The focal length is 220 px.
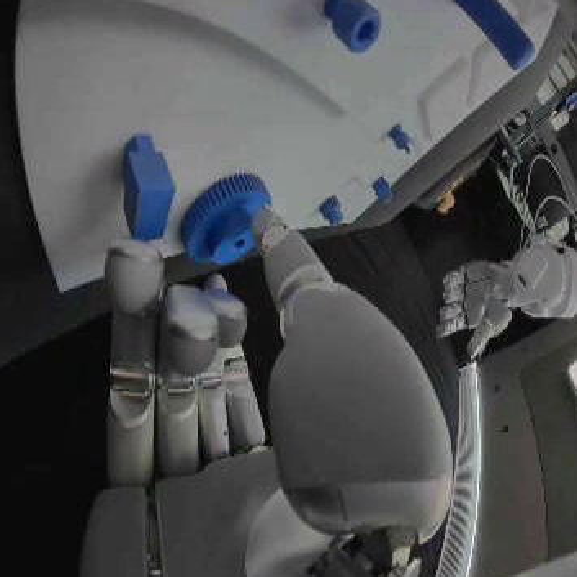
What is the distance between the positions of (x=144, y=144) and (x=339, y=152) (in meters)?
0.14

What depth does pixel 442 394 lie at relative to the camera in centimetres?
160.1

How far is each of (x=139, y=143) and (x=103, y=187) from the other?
0.086 ft

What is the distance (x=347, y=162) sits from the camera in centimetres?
18.7

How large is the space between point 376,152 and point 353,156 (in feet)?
0.13

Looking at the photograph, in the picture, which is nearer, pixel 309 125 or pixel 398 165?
pixel 309 125

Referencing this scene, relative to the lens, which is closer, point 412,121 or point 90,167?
point 90,167

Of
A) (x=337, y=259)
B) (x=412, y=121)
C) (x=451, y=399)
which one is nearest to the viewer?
(x=412, y=121)

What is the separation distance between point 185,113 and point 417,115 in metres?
0.21

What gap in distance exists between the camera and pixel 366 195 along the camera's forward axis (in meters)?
0.31

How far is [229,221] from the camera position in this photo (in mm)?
125

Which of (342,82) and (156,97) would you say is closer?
(156,97)

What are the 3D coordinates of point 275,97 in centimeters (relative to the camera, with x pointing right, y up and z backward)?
(-0.5, 7.3, -9.1)

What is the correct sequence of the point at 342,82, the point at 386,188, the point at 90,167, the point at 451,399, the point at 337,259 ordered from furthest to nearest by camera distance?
the point at 451,399, the point at 337,259, the point at 386,188, the point at 342,82, the point at 90,167

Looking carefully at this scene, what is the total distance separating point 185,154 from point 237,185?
1.44 inches

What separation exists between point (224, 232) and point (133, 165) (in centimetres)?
6.7

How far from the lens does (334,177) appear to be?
0.20 m

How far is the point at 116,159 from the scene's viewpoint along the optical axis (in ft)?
0.21

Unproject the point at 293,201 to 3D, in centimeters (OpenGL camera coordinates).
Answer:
(0.5, 6.3, -19.6)

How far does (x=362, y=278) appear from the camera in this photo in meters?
1.19

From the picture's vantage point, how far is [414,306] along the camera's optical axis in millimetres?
1692

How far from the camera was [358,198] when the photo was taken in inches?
11.81

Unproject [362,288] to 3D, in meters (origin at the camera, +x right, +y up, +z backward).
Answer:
(0.393, 0.006, -1.147)
